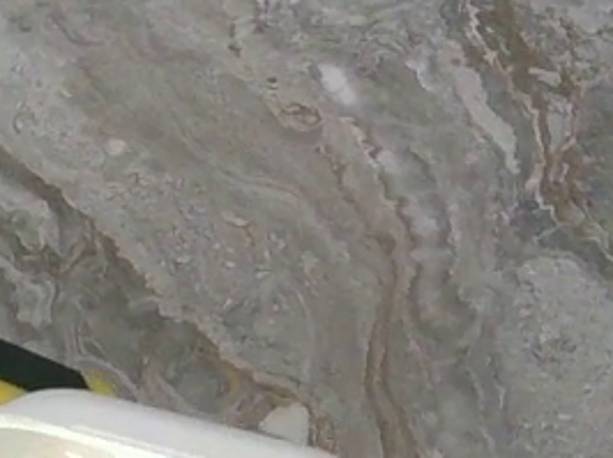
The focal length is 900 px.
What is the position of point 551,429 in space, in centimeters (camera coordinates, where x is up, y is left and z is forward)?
(-7.3, -8.9, 32.7)

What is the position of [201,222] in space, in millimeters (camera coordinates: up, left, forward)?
(3, 48, 412)

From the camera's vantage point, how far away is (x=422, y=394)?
0.344 meters

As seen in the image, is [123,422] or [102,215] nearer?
[123,422]

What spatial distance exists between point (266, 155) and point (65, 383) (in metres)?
0.301

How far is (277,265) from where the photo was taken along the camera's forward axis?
0.390m

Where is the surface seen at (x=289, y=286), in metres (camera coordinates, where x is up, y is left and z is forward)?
(-0.025, 0.008, 0.384)

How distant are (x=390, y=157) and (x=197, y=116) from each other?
103mm

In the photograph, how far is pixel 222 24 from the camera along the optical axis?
0.489m

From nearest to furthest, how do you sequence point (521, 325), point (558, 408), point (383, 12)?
point (558, 408) → point (521, 325) → point (383, 12)

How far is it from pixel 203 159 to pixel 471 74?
0.133m

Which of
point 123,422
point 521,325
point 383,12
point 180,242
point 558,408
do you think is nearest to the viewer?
point 123,422

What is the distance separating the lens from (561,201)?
15.15 inches

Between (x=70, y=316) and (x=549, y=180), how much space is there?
0.217 m

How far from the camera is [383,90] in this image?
1.441 ft

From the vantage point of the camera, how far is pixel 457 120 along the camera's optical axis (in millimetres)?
420

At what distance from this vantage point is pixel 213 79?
0.465 meters

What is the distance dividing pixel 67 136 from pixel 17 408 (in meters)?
0.366

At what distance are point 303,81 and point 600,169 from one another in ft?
0.488

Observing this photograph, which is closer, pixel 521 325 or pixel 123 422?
pixel 123 422

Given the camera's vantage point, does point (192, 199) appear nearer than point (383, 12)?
Yes

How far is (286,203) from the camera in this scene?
1.345 ft

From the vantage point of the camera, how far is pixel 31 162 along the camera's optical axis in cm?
45.4
